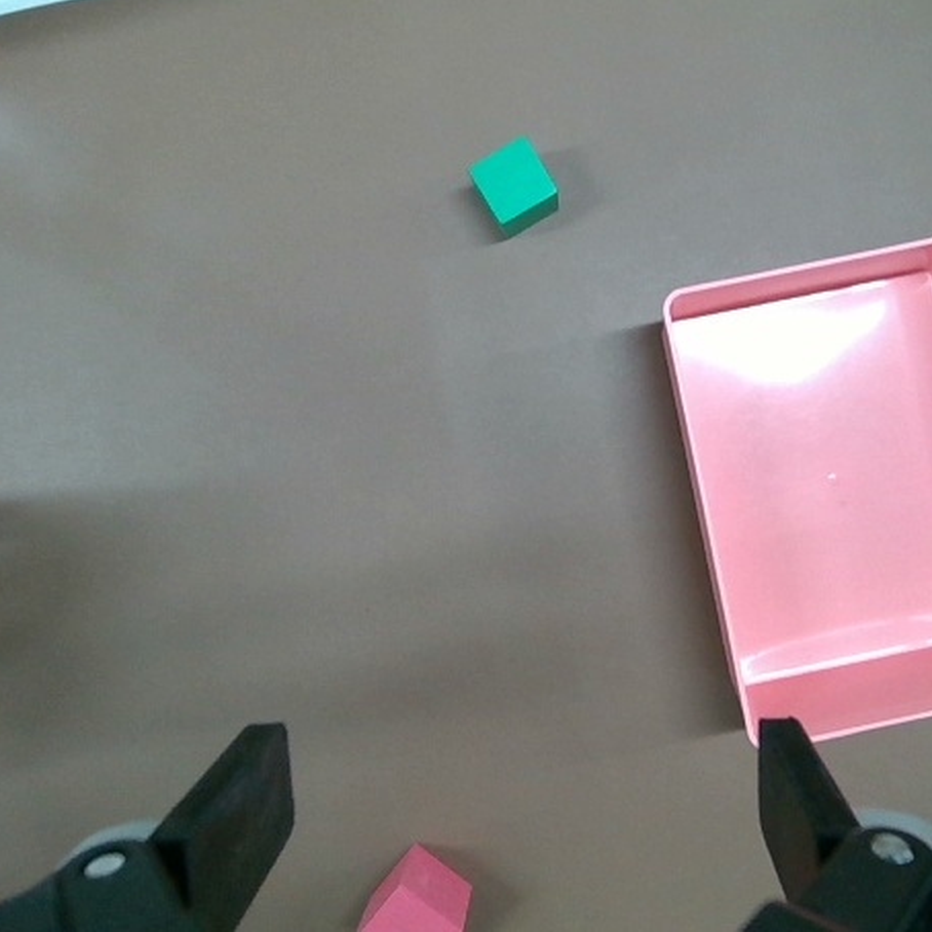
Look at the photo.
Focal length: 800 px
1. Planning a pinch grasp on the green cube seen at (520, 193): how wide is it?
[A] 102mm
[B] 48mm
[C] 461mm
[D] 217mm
B
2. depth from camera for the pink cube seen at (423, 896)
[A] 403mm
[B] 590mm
B
